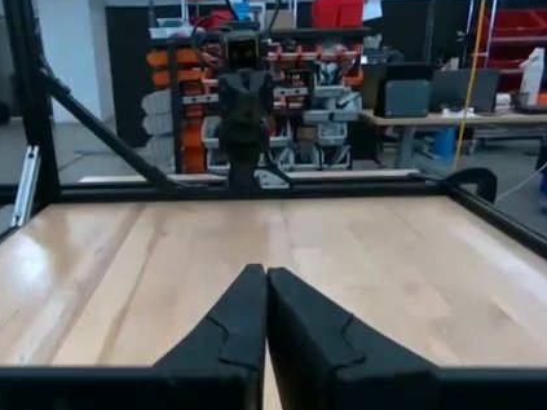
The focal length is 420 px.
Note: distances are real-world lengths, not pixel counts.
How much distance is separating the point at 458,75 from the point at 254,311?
2.34 metres

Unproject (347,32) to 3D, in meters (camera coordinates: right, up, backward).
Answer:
(0.356, 0.850, -2.144)

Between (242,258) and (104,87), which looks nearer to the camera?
(242,258)

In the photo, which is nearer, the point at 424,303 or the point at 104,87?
the point at 424,303

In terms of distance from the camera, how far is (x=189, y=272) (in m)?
0.51

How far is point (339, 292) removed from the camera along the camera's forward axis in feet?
1.58

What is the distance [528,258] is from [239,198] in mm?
441

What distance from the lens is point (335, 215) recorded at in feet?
2.33

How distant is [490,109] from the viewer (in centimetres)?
232.4

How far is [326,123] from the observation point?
7.208ft

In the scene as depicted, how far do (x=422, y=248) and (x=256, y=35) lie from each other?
1.231ft

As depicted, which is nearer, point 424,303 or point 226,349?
point 226,349

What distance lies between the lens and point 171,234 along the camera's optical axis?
617mm

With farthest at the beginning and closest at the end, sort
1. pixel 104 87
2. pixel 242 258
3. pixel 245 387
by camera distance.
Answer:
pixel 104 87 > pixel 242 258 > pixel 245 387

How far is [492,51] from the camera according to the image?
2.89m

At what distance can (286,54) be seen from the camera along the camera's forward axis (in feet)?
7.03

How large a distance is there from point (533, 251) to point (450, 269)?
137 mm

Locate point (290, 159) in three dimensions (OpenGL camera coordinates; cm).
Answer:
(7.9, 23.4, -221.9)

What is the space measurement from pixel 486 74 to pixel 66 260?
2271 millimetres

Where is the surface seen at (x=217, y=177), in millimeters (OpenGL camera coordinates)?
(-112, 54, -829)

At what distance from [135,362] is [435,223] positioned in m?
0.51

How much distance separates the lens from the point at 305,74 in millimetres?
2181

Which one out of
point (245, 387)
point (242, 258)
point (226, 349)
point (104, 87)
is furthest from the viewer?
point (104, 87)
